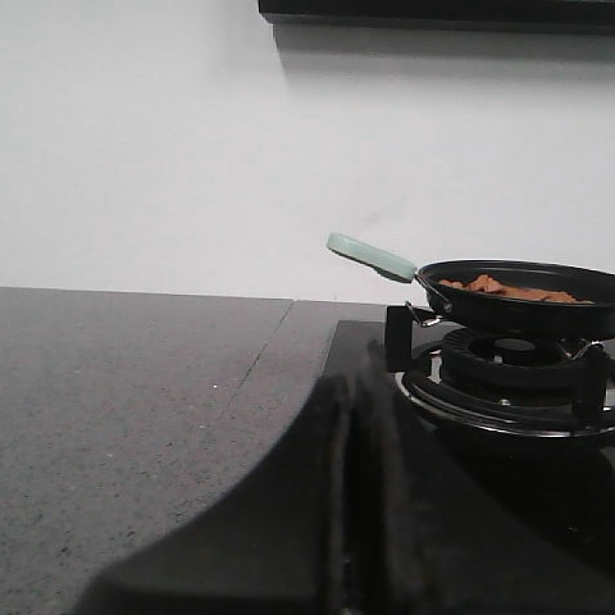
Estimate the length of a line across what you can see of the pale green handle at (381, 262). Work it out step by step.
Actual size ≈ 6.3 cm
Opposite edges: (327, 239), (414, 276)
Apparent size = √((414 − 327)² + (276 − 239)²) = 95 px
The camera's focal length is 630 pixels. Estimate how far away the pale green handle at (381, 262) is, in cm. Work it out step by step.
Depth = focal length × actual size ÷ apparent size = 630 × 6.3 ÷ 95 = 41.8 cm
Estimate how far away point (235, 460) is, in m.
0.368
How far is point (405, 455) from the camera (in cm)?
9.1
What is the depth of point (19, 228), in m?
0.756
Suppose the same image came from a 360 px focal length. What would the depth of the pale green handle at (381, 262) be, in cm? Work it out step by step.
Depth = focal length × actual size ÷ apparent size = 360 × 6.3 ÷ 95 = 23.9 cm
